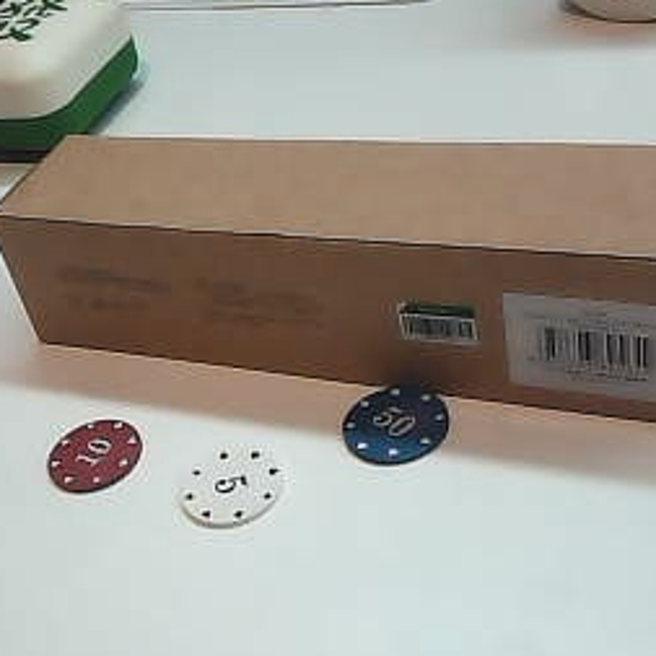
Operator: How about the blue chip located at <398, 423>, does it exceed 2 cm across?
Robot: yes
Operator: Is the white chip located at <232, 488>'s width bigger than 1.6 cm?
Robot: yes
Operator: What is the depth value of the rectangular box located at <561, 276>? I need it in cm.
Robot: 37.6
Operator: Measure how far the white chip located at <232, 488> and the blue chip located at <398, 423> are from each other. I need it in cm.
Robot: 6.5
